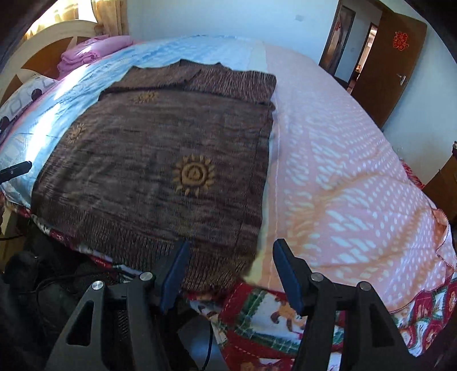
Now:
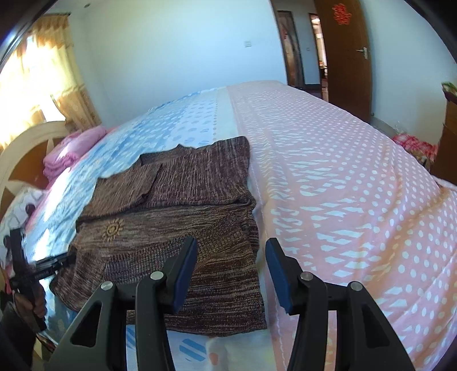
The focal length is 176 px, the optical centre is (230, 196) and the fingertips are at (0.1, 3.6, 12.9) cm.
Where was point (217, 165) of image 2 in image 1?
[250, 82]
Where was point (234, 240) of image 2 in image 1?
[256, 120]
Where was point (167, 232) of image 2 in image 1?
[202, 104]
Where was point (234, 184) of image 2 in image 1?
[261, 95]
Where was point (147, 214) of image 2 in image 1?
[184, 92]
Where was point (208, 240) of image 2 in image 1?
[236, 115]
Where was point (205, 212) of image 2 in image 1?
[236, 102]
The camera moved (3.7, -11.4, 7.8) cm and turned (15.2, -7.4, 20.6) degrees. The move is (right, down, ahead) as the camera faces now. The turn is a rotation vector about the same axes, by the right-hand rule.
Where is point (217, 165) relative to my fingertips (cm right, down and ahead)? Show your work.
In image 1: (250, 82)
Lens distortion: too large to triangulate
Depth ≈ 30.9 cm
Right of the camera = (x − centre x) × depth / focal length = (217 − 230) × 30.9 / 176 = -2.3 cm
Down from the camera = (y − centre y) × depth / focal length = (165 − 196) × 30.9 / 176 = -5.4 cm
From the fingertips = (right, down, depth) − fingertips = (-2.3, -5.4, 30.9) − (0.1, 3.6, 12.9) = (-2.4, -9.0, 18.0) cm
Between the fingers? no
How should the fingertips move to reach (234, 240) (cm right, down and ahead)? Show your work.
In image 1: (256, 120)
Lens distortion: too large to triangulate
Depth ≈ 19.0 cm
Right of the camera = (x − centre x) × depth / focal length = (234 − 230) × 19.0 / 176 = 0.4 cm
Down from the camera = (y − centre y) × depth / focal length = (240 − 196) × 19.0 / 176 = 4.8 cm
From the fingertips = (right, down, depth) − fingertips = (0.4, 4.8, 19.0) − (0.1, 3.6, 12.9) = (0.3, 1.2, 6.1) cm
Between the fingers? no
